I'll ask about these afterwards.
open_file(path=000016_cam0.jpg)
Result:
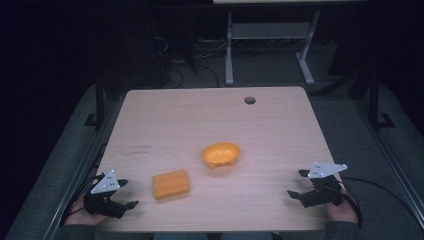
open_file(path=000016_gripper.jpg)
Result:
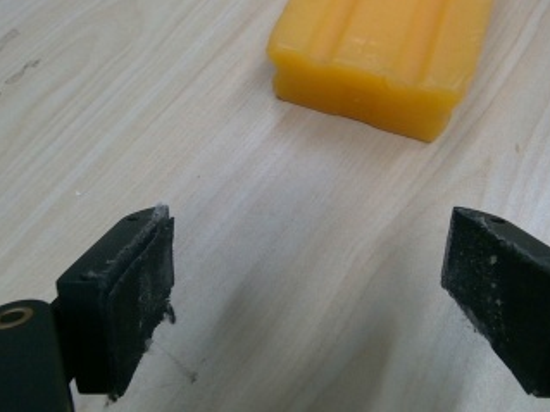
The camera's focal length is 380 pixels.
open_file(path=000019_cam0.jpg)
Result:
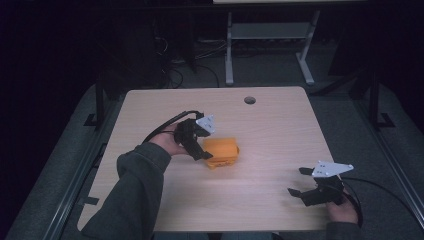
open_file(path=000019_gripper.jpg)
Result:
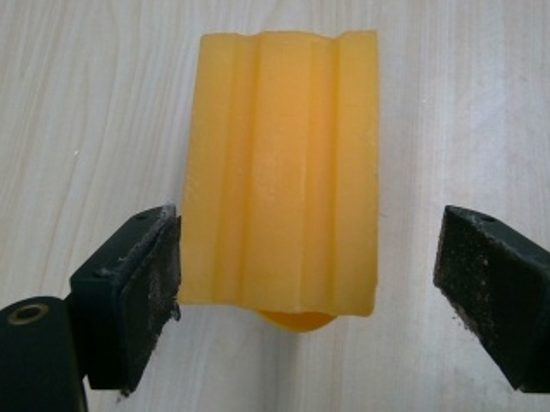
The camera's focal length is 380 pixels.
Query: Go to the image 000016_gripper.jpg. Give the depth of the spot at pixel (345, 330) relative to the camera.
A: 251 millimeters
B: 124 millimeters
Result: B
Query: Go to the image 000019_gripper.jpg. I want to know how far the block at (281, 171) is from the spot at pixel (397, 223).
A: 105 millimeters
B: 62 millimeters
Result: A
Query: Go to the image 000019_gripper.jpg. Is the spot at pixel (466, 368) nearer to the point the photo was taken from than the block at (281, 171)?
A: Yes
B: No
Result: B
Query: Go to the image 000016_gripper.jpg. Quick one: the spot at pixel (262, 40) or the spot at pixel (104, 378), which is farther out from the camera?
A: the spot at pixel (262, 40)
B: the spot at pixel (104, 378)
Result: A
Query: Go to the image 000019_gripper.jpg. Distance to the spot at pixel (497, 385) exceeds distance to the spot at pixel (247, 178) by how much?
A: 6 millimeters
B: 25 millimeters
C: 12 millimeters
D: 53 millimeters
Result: D
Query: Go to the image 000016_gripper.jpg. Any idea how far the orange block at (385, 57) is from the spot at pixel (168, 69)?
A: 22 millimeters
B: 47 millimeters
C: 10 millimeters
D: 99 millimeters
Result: D
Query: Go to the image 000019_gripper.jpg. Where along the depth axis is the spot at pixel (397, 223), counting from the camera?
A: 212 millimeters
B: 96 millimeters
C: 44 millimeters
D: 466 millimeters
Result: A
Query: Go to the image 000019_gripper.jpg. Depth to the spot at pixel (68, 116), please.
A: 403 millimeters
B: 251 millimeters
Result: B
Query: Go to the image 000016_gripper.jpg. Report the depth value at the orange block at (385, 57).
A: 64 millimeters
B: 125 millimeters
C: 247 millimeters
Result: B
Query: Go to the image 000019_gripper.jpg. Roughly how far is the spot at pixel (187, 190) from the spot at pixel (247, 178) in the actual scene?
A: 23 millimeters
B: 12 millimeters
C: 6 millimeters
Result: A
